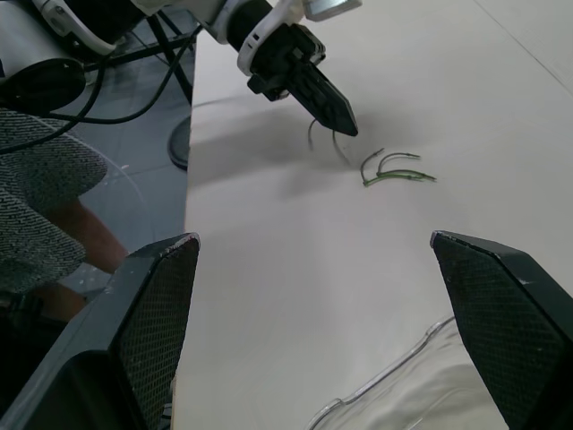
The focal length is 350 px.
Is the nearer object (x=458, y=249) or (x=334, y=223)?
(x=458, y=249)

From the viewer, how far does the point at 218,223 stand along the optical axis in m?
0.33

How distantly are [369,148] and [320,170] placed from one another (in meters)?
0.05

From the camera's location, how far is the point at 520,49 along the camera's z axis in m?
0.38

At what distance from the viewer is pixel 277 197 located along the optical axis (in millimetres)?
329

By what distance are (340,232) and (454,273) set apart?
0.20 metres

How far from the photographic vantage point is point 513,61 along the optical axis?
372mm

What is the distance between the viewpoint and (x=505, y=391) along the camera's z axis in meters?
0.07

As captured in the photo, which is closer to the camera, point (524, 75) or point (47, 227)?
point (524, 75)

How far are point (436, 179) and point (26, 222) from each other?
0.61 meters

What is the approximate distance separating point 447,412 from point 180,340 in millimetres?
194

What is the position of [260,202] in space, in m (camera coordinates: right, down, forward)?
(-0.024, -0.014, 0.330)

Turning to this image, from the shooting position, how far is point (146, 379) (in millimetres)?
65

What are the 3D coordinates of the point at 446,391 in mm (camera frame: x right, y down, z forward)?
(98, 107, 213)

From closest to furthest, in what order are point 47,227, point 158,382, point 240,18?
point 158,382, point 240,18, point 47,227

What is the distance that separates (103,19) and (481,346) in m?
0.33

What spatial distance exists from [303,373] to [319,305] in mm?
48

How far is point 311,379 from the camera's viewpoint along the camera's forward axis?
0.23 metres

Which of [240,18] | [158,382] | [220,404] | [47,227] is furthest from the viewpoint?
[47,227]

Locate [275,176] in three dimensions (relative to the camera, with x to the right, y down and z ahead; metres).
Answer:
(-0.011, -0.039, 0.344)

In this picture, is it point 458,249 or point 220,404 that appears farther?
point 220,404

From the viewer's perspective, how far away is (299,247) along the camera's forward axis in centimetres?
29.3

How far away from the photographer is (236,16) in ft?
0.97
